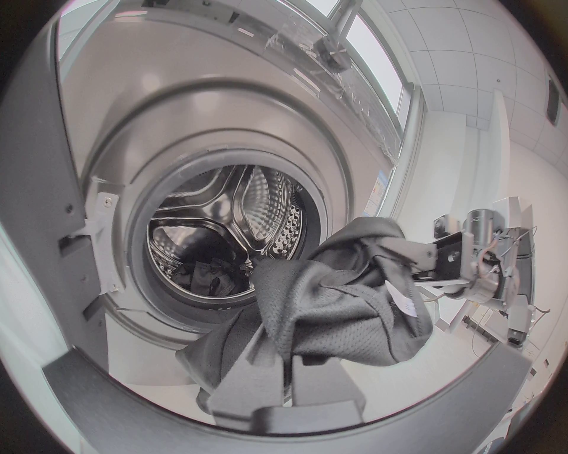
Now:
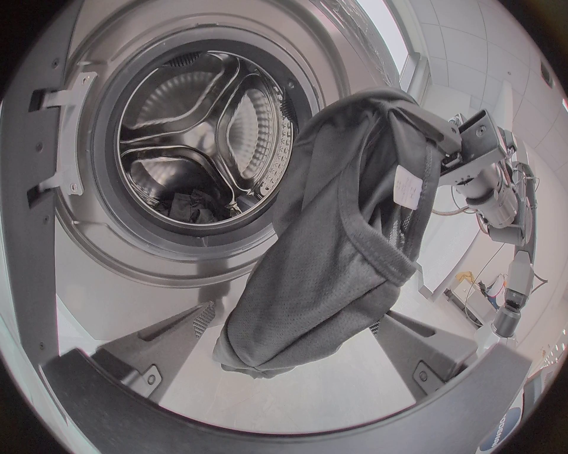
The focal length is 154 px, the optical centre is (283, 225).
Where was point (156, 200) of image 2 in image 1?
[177, 261]
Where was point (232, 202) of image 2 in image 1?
[247, 261]
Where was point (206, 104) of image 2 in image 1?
[221, 179]
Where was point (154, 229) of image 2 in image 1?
[184, 309]
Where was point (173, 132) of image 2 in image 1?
[192, 205]
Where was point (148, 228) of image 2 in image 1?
[180, 311]
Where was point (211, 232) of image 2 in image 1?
[231, 304]
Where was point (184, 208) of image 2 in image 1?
[205, 275]
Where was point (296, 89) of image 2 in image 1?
[302, 192]
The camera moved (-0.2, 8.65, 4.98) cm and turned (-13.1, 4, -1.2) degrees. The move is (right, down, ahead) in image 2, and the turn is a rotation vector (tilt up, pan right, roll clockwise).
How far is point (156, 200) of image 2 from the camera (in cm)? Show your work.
Match in image 1: (177, 261)
Lens distortion: too large to triangulate
Estimated depth ~ 37.7 cm
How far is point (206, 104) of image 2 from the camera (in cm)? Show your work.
Match in image 1: (221, 179)
Lens distortion: too large to triangulate
Estimated depth ~ 30.3 cm
